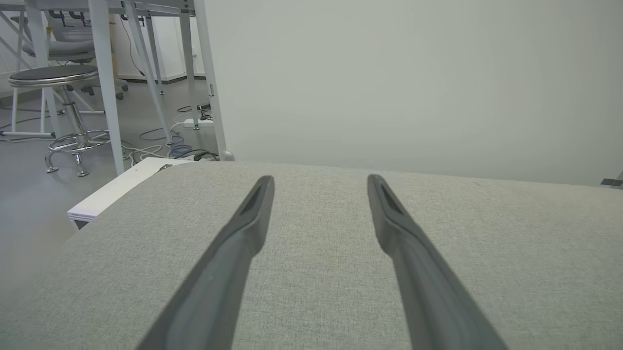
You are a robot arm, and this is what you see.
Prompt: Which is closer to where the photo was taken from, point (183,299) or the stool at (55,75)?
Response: point (183,299)

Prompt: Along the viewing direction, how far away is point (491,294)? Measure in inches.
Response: 9.3

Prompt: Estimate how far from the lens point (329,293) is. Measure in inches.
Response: 9.4

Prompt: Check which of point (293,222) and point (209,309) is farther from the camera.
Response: point (293,222)

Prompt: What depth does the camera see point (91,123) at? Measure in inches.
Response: 66.8

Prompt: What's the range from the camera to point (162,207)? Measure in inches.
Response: 14.1

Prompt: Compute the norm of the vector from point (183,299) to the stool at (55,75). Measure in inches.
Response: 55.2

